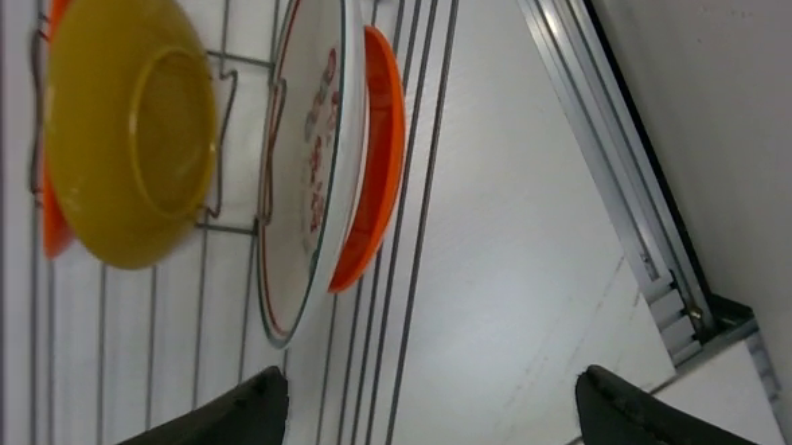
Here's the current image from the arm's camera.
Please estimate the fingertips' distance from the yellow plate seen at [128, 116]. Round it.
0.19m

How far is the orange plate seen at [383, 129] from my fingertips? Round it.
0.14m

